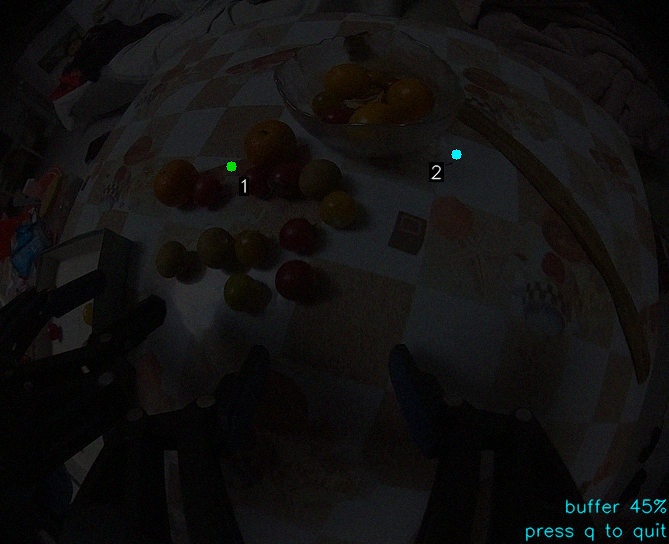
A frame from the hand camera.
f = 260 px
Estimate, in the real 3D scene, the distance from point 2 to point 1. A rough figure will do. I'd say 7 inches.
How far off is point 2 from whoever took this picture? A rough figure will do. About 6 inches from the camera.
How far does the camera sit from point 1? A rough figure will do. It's about 7 inches away.
